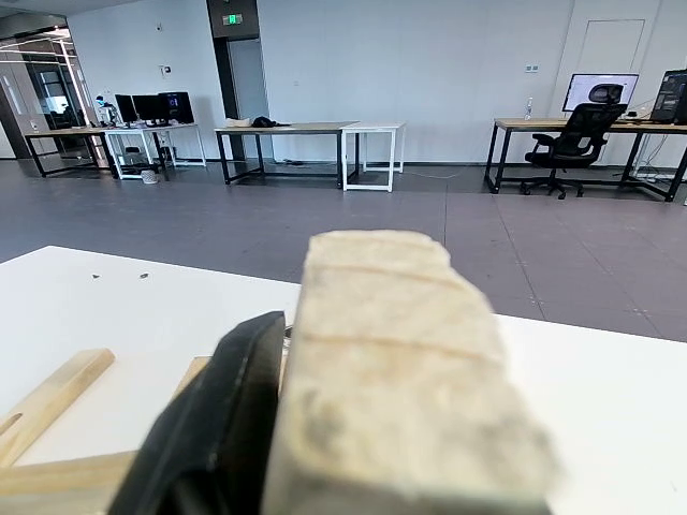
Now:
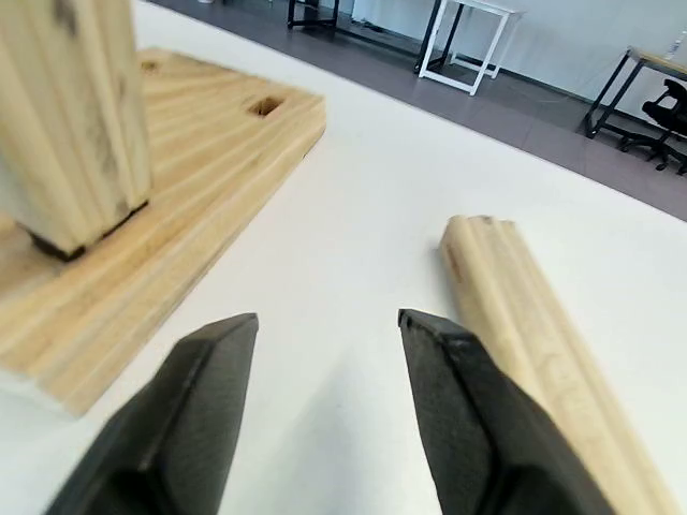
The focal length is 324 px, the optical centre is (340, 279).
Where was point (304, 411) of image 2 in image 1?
out of view
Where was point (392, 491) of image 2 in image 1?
out of view
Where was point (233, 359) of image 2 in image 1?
on the gripper
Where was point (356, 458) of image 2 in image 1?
out of view
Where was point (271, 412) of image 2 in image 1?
out of view
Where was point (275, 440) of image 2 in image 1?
out of view
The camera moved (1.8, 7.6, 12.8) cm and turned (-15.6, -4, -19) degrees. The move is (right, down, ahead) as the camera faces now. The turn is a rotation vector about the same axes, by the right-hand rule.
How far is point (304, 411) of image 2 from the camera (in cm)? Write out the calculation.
Same point in image 1: out of view, so can't triangulate
Depth by eye ~ 11.5 cm
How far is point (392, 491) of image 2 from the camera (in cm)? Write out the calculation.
Same point in image 1: out of view, so can't triangulate
Depth by eye ~ 10.2 cm
